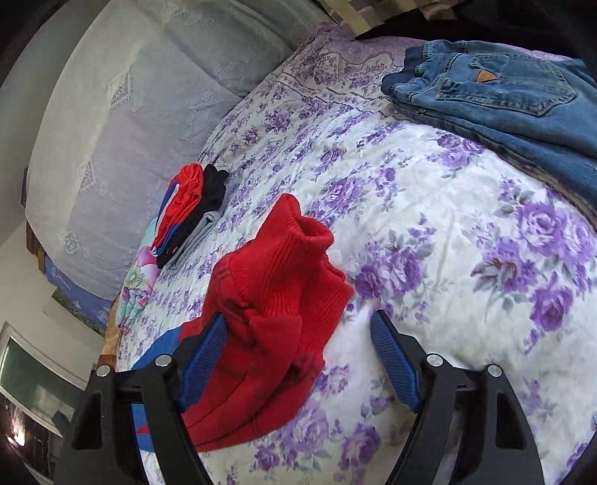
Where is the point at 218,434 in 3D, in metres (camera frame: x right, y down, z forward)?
(-0.052, 0.115, 0.106)

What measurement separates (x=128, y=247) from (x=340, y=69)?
122.1 cm

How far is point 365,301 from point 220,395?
101 millimetres

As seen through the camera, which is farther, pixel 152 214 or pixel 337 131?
pixel 152 214

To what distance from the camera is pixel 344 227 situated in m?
0.16

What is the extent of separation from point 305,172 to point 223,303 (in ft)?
0.70

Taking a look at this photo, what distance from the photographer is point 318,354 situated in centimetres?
11.0

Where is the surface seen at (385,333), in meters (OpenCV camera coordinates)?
(0.035, 0.033, 0.087)

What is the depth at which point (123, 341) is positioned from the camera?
74.5 centimetres

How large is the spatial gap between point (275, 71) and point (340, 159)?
0.64m

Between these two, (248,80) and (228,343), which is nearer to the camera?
(228,343)

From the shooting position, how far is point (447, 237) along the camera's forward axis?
94mm

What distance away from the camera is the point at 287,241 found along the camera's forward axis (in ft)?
0.34

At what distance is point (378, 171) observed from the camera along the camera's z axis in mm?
163

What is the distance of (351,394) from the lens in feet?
0.29

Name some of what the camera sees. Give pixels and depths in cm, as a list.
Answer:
- red ribbed cuffs (276, 298): 10.8 cm

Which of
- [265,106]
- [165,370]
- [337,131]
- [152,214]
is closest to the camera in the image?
[165,370]

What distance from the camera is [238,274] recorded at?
0.11 m
